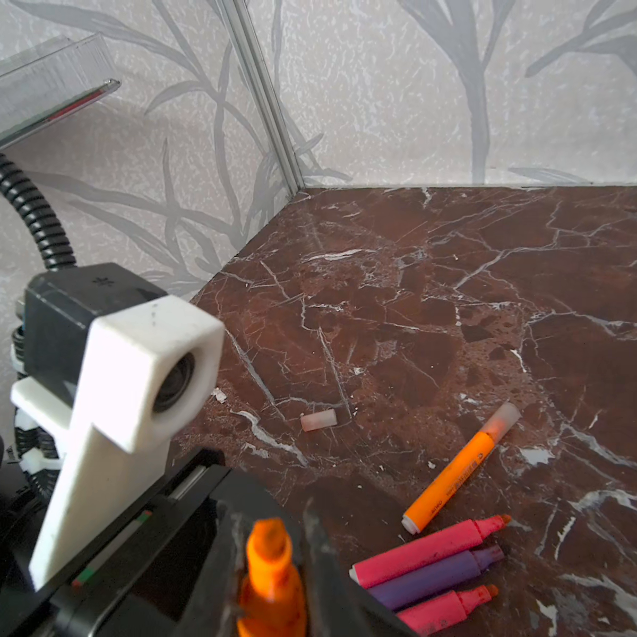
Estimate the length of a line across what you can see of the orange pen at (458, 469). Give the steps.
Physical size ≈ 13.5 cm
Edges: (406, 529), (515, 406)
Size in pixels = √((515 − 406)² + (529 − 406)²) = 164 px
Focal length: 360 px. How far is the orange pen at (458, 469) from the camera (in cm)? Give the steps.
Distance = focal length × physical size ÷ size in pixels = 360 × 13.5 ÷ 164 = 29.6 cm
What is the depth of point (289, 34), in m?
0.634
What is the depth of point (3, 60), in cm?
47.3
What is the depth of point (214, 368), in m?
0.109
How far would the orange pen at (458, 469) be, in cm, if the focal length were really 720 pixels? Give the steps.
Distance = focal length × physical size ÷ size in pixels = 720 × 13.5 ÷ 164 = 59.3 cm
